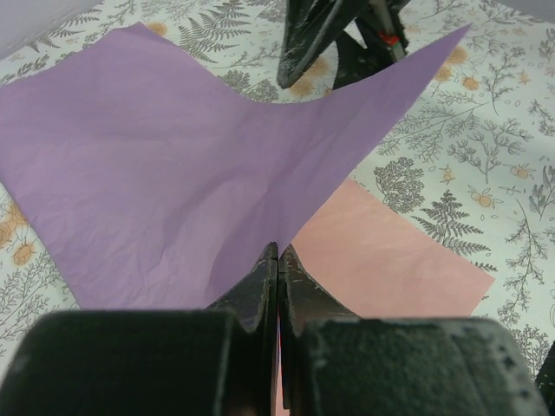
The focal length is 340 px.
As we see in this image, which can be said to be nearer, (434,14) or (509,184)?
(509,184)

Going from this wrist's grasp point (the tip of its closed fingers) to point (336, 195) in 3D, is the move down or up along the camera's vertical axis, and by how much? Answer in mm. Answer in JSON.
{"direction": "up", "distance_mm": 34}

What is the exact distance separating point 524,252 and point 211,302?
0.971ft

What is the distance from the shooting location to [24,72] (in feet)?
1.480

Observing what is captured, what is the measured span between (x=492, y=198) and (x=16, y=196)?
503 millimetres

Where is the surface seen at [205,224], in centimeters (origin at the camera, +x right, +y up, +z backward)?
(-7.6, -1.6, -33.7)

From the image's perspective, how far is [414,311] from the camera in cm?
29.6

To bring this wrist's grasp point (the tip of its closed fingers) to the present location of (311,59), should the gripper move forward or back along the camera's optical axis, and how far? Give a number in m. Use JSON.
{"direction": "forward", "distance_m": 0.091}

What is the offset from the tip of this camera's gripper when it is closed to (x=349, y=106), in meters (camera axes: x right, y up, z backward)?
(0.044, 0.084, -0.063)

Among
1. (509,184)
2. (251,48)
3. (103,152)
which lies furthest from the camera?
(251,48)

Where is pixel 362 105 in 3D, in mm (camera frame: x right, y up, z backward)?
(48, 62, -203)

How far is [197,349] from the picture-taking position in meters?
0.032

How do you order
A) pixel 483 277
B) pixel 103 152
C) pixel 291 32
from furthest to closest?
pixel 103 152 > pixel 483 277 > pixel 291 32

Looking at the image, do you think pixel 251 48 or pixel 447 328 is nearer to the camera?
pixel 447 328

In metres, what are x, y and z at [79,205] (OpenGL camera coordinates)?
(-0.215, 0.003, -0.356)

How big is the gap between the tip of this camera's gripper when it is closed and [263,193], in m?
0.204

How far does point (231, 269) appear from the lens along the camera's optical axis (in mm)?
311

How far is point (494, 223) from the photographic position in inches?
13.07

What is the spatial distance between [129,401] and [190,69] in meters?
0.470

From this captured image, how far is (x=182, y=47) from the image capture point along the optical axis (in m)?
0.464

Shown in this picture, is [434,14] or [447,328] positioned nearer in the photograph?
[447,328]

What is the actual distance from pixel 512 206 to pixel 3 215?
1.727 feet

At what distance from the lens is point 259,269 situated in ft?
0.370

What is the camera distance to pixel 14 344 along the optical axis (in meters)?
0.295

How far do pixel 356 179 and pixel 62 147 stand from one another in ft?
1.108

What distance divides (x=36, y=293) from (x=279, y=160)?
268 mm

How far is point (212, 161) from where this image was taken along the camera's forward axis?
1.224ft
